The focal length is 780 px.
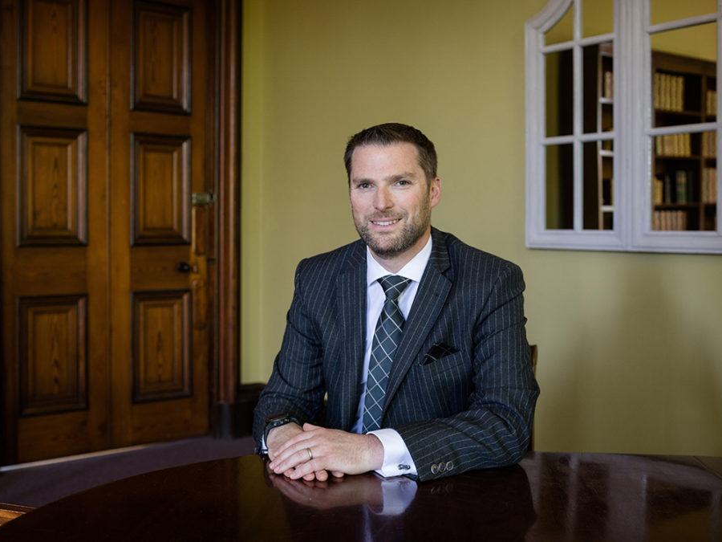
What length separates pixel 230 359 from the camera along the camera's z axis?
14.5ft

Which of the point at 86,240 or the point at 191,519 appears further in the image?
the point at 86,240

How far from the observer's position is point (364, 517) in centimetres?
114

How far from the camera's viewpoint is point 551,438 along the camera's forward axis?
10.3 ft

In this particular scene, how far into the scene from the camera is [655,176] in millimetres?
2742

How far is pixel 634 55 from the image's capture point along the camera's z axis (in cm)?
274

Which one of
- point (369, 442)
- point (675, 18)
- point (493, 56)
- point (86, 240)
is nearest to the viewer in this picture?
point (369, 442)

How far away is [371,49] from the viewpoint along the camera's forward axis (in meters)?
3.89

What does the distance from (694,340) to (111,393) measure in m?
2.87

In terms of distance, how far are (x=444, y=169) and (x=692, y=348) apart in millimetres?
1326

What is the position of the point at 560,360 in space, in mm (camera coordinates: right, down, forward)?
(780, 349, 3067)

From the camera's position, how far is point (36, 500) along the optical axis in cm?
335

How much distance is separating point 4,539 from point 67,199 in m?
3.11

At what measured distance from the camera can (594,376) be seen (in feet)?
9.70

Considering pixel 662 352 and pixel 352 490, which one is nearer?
pixel 352 490

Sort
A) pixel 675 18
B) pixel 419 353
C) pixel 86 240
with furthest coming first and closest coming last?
1. pixel 86 240
2. pixel 675 18
3. pixel 419 353

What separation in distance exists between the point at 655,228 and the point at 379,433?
1702 mm

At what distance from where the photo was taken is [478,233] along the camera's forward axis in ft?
11.0

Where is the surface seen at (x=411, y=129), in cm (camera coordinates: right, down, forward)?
(12, -34, 189)

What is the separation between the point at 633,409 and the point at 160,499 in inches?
82.5

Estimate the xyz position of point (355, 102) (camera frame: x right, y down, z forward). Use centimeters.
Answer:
(-3, -86, 398)

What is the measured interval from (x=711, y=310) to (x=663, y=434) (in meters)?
0.49

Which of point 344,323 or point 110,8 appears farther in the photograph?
point 110,8
